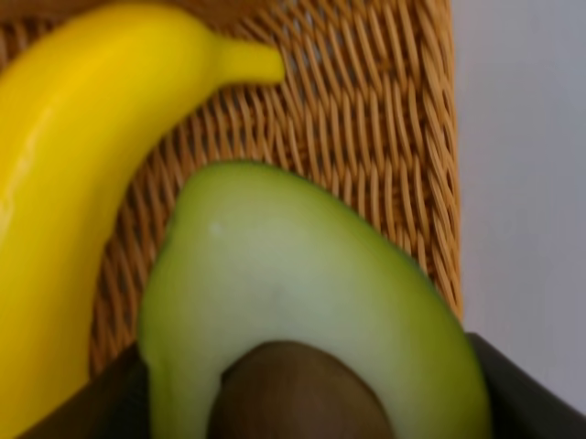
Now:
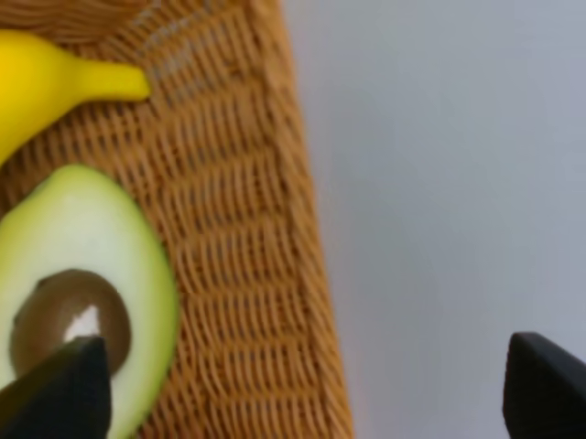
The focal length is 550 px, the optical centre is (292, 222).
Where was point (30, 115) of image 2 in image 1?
[175, 103]
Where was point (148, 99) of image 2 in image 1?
[281, 87]
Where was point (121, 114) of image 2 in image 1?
[249, 106]
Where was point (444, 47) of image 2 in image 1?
out of view
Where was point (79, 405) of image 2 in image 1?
on the gripper
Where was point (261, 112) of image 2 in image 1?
[413, 116]
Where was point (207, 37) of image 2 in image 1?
[361, 26]
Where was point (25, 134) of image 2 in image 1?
[167, 124]
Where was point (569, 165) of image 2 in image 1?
out of view
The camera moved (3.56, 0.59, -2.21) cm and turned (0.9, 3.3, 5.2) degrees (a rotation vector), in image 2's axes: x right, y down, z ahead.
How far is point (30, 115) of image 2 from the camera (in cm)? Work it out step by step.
In image 1: (175, 103)
Lens distortion: small
Without the rotation = (175, 103) rotated by (-0.9, -3.3, -5.2) degrees = (132, 123)
Parallax in x = 132 - 30 = 102 px
Pixels from centre = 132 - 292 = -160 px
Depth = (focal length · move right - pixels from centre · move ahead) / parallax = (550 · 3.56 - (-160) · (-2.21)) / 102 = (1958 - 353.6) / 102 = 1604.4 / 102 = 15.7 cm
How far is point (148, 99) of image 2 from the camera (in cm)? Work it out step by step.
In image 1: (281, 87)
Lens distortion: small
Without the rotation = (281, 87) rotated by (-0.9, -3.3, -5.2) degrees = (238, 99)
Parallax in x = 238 - 148 = 90 px
Pixels from centre = 238 - 292 = -54 px
Depth = (focal length · move right - pixels from centre · move ahead) / parallax = (550 · 3.56 - (-54) · (-2.21)) / 90 = (1958 - 119.34) / 90 = 1838.66 / 90 = 20.4 cm
